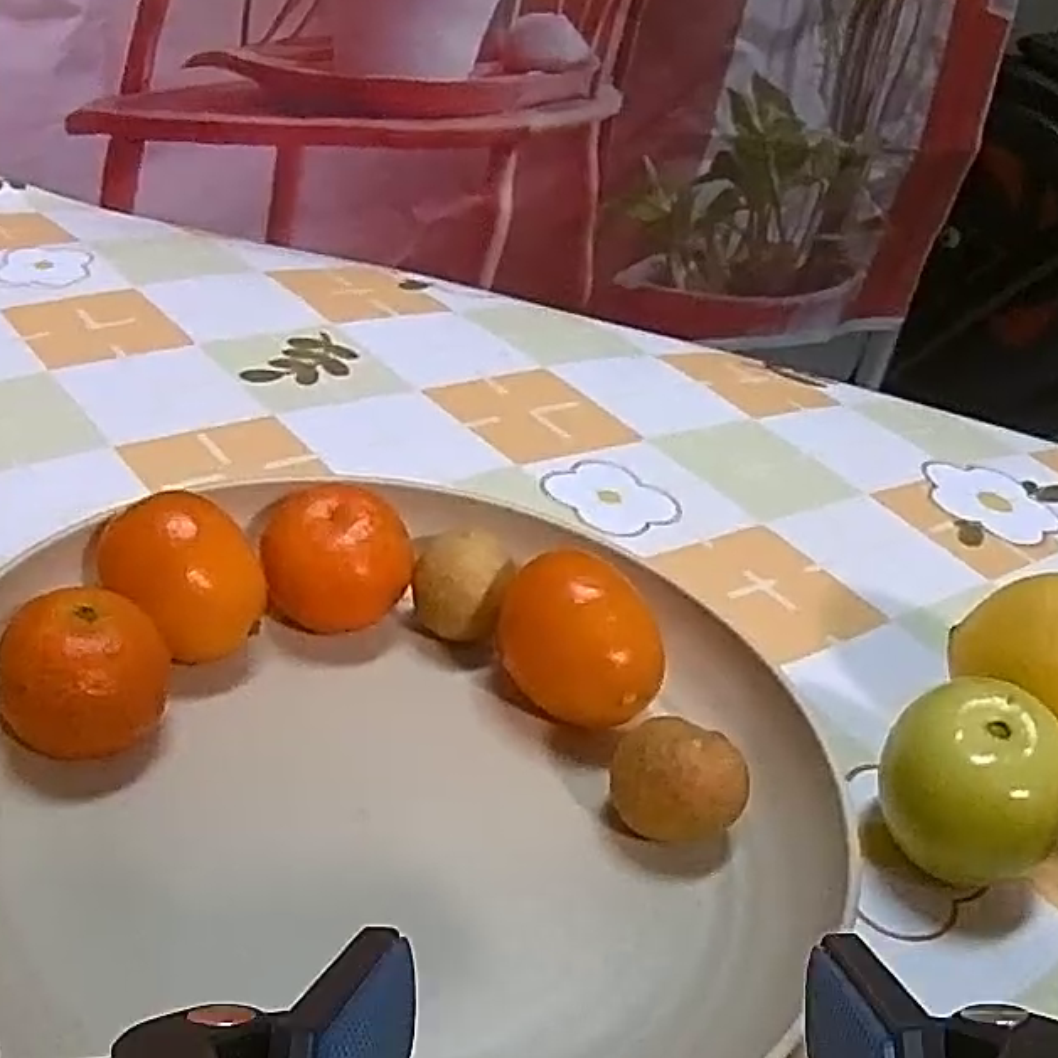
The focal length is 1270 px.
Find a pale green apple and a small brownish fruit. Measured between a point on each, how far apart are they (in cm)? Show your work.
Pale green apple: pixel (979, 774), depth ~ 26.7 cm
Small brownish fruit: pixel (679, 782), depth ~ 25.9 cm
Offset in the image plane ~ 6.7 cm
Depth offset = 26.7 - 25.9 = 0.8 cm
Total distance = sqrt(offset in the image plane**2 + depth offset**2) = sqrt(6.7**2 + 0.8**2) = 6.7 cm
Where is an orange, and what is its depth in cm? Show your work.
Location: (577, 629)
Opposite edges: (523, 697), (634, 586)
Apparent size = sqrt((634 - 523)**2 + (697 - 586)**2) = 157 px
Real size ~ 3.5 cm
Depth = focal length * real size / apparent size = 1270 * 3.5 / 157 = 28.3 cm
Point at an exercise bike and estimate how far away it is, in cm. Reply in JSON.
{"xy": [1053, 310], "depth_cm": 133.5}
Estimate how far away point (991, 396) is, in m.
1.432
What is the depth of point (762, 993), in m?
0.234
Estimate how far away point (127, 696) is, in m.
0.243
